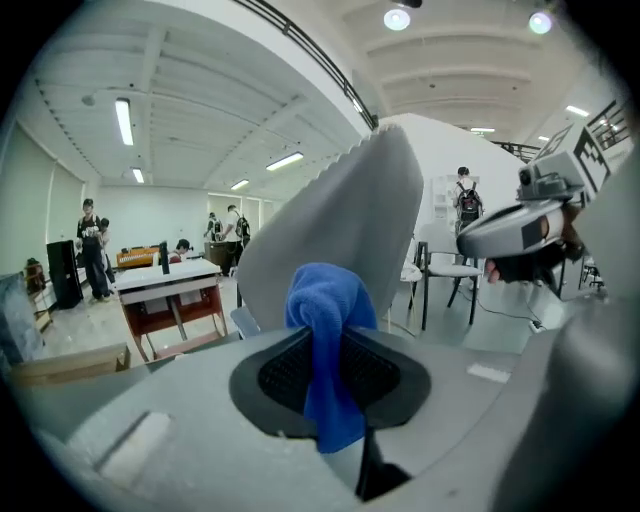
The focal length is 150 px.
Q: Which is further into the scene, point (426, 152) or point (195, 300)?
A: point (426, 152)
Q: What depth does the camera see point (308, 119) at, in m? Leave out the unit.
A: 2.0
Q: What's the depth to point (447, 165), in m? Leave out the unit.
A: 2.4
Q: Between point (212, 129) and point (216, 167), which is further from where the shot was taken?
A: point (216, 167)
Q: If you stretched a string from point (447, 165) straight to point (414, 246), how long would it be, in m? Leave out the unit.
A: 2.1
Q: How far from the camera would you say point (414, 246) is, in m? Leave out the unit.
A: 2.2
